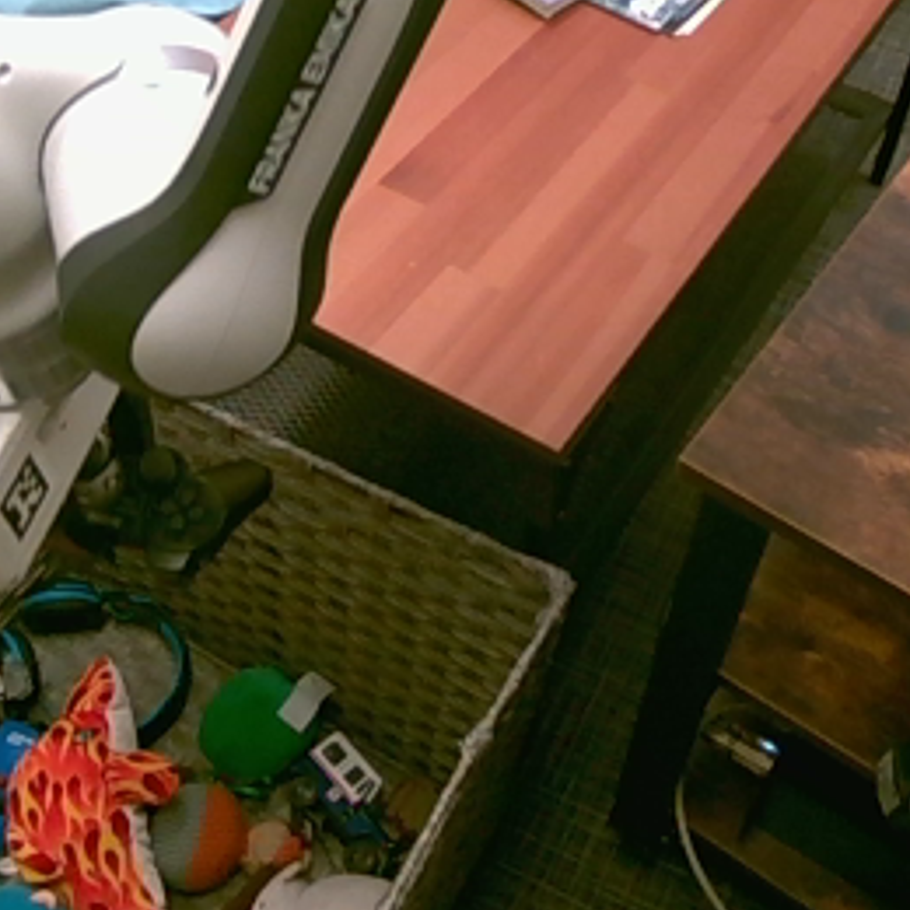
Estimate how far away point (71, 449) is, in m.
0.68
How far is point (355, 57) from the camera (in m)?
0.48
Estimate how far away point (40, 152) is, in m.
0.56
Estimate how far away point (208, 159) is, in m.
0.48
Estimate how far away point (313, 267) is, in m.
0.53
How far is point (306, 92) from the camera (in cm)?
47.7
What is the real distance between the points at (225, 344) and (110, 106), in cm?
11.0
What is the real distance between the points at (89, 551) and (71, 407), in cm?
11.1
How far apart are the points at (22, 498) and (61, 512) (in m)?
0.05
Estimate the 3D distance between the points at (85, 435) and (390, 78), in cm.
31.2
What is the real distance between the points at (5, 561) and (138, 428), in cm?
14.1
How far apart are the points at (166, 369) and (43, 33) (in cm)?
14.9
